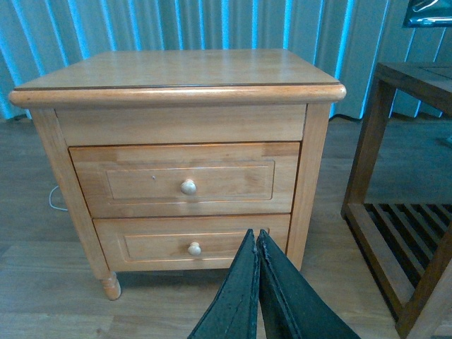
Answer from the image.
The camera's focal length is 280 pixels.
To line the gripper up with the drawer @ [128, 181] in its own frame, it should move 17.5 centimetres to the left and 18.0 centimetres down.
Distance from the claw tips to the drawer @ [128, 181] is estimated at 41.1 centimetres.
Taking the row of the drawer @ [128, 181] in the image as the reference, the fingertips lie below it.
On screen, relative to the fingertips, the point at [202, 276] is lower.
